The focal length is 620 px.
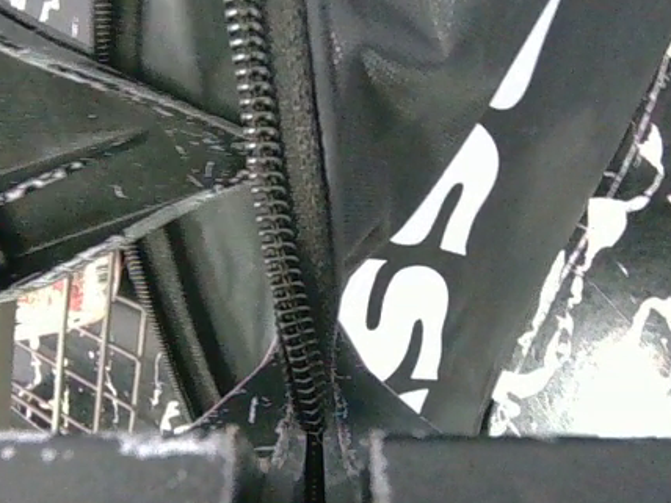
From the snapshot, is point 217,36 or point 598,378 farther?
point 598,378

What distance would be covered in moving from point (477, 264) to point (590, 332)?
0.049 meters

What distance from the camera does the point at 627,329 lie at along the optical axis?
22.6 centimetres

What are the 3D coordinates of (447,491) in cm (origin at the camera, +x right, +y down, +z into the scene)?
(0.6, 1.3, 3.3)

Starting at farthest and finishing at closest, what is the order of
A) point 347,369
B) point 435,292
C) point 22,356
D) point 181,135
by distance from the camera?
point 22,356 > point 435,292 > point 181,135 > point 347,369

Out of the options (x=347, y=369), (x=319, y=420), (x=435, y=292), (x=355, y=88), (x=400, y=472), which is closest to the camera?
(x=400, y=472)

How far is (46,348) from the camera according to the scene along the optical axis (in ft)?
1.395

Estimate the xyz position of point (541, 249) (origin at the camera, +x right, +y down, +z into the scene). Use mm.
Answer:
(80, -1, 238)

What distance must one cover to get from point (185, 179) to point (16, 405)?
38.4cm

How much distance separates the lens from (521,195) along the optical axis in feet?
0.771

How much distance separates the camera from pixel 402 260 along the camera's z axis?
25.1 centimetres

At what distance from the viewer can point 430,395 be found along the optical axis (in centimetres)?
26.1

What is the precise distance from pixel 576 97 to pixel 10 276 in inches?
7.58

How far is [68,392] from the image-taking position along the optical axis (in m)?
0.415

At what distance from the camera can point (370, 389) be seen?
9.8 centimetres

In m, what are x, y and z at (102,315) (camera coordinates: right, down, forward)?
(-0.132, 0.036, 0.344)

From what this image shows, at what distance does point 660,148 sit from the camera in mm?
215

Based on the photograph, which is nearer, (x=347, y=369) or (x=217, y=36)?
(x=347, y=369)

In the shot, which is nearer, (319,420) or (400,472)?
(400,472)

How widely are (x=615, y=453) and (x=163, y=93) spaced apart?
14.9 centimetres

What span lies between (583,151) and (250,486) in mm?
216

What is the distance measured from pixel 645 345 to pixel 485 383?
64mm

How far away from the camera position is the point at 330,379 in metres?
0.102
